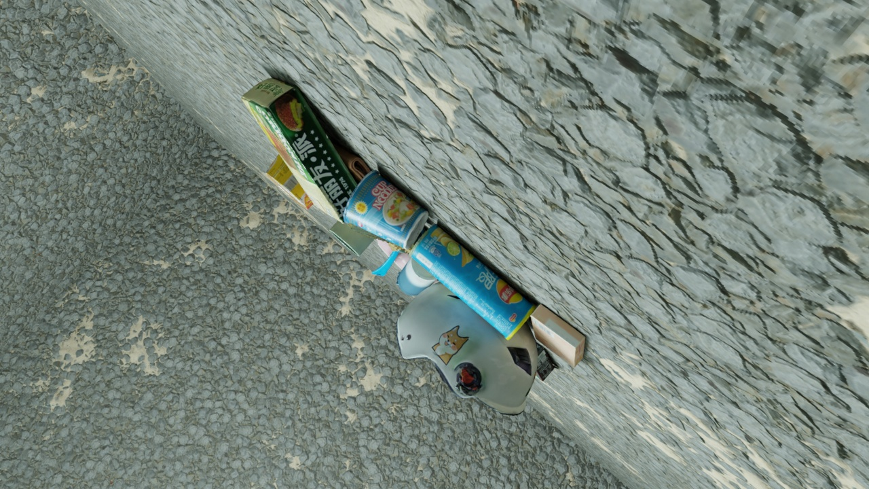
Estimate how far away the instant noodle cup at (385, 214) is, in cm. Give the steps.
Edges: (353, 192), (422, 230)
Physical size across the view ≈ 12.6 cm
Size in the image = √((422 − 353)² + (230 − 192)²) = 79 px
Focal length ≈ 620 px
Depth = focal length × physical size / size in the image = 620 × 12.6 / 79 = 98.9 cm
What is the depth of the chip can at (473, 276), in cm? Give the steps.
Edges: (420, 237), (523, 324)
Physical size across the view ≈ 21.6 cm
Size in the image = √((523 − 420)² + (324 − 237)²) = 135 px
Depth = focal length × physical size / size in the image = 620 × 21.6 / 135 = 99.2 cm
